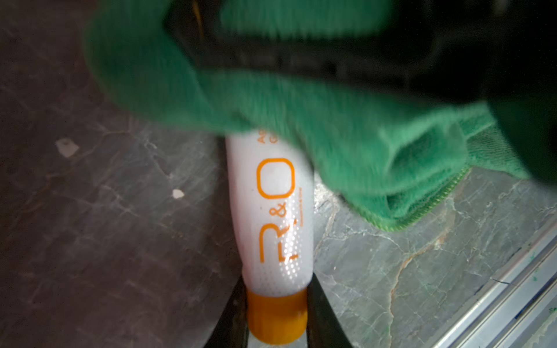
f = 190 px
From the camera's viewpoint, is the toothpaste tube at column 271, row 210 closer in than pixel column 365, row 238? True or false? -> true
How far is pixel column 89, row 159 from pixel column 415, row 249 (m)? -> approximately 0.18 m
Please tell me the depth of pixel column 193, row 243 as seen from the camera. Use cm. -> approximately 9 cm
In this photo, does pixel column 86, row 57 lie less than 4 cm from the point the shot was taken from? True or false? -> false
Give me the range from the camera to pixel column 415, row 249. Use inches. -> approximately 5 in
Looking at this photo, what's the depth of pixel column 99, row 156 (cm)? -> approximately 8 cm
